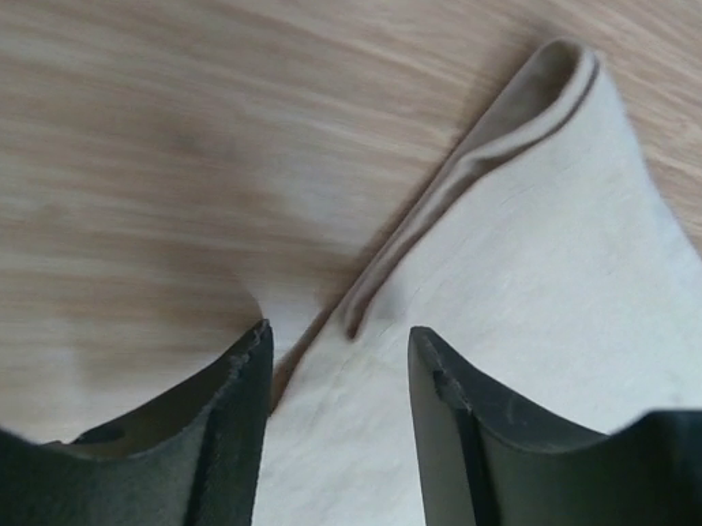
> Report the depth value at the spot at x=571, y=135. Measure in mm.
159
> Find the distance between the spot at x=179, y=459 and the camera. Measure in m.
0.06
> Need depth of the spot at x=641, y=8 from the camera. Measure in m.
0.17
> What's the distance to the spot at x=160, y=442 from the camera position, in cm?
7
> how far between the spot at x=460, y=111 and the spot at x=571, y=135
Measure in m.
0.04
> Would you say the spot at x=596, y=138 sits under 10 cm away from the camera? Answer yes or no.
no
